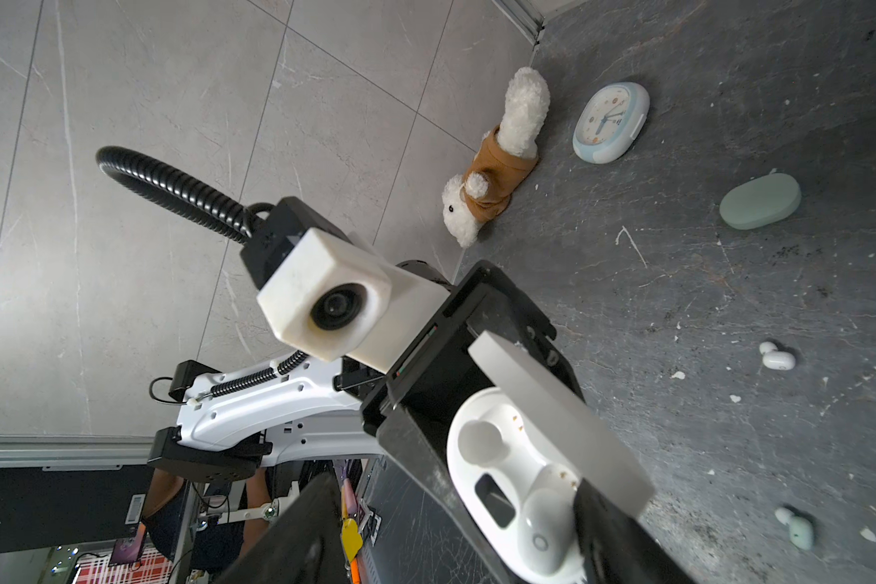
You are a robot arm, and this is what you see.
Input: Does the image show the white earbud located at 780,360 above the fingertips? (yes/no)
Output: Yes
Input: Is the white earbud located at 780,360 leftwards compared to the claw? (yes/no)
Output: No
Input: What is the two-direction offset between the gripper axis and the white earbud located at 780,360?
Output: Right 28.9 cm, then down 9.1 cm
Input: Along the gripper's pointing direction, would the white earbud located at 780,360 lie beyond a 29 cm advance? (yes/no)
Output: No
